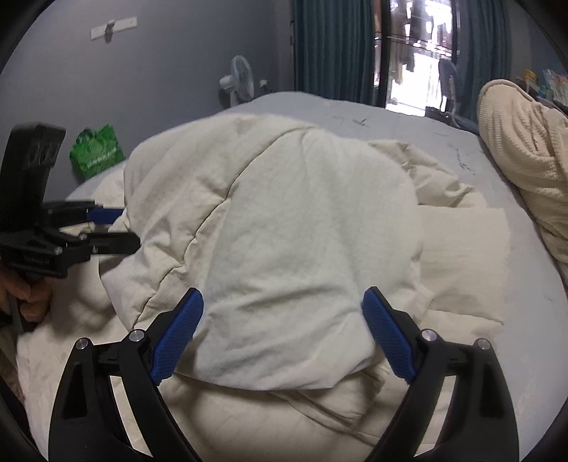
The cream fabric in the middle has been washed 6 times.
Q1. Find the real distance, not the image one, between the white fan at 238,82 and pixel 180,59. I need it in centimeters. Just the number.
A1. 52.7

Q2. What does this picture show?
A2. It shows a gripper reaching towards a heap of cream cloth in a room with curtains and a fan.

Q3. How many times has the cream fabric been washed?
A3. The cream fabric has been washed 6 times.

Q4. Give the depth of pixel 356,215 relative to the camera. I need it in centimeters. Just the number.
A4. 13.1

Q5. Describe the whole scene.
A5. A large piece of crumpled cream fabric lies in a heap on a pale surface that looks like a bed, with black gripper parts with blue pads in the foreground. Another black device is held by a hand at the left edge. Behind are a grey wall, dark curtains by a bright opening, and a small fan.

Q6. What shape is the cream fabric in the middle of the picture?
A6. A rounded, crumpled mound

